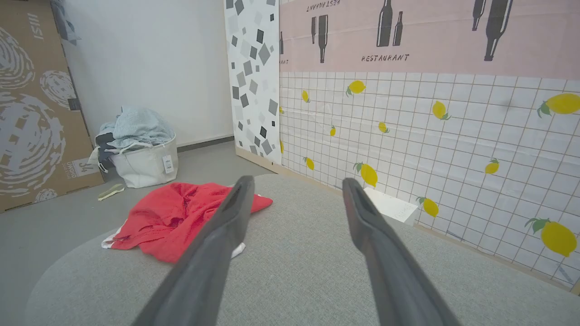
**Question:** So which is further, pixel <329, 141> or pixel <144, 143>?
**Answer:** pixel <144, 143>

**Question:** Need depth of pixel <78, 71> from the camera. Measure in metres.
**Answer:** 1.340

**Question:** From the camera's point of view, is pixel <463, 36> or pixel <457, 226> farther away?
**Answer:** pixel <457, 226>

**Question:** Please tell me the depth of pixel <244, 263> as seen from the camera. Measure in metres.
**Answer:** 0.303

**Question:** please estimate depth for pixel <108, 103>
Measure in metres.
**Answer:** 1.487

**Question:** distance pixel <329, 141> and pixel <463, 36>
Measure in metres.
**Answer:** 0.601

